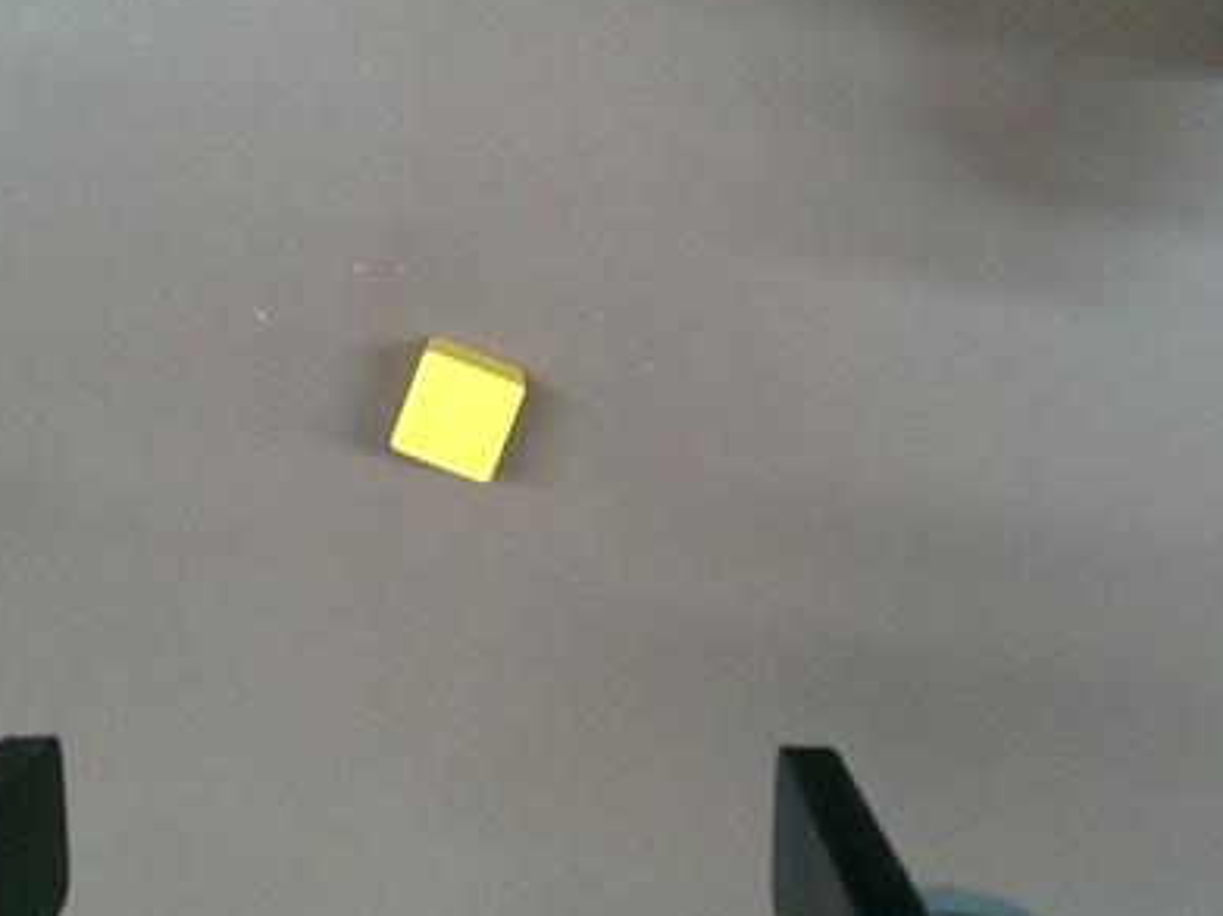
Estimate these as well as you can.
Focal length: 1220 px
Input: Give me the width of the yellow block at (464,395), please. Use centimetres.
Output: 4.9 cm
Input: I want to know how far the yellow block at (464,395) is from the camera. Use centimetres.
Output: 55.5 cm
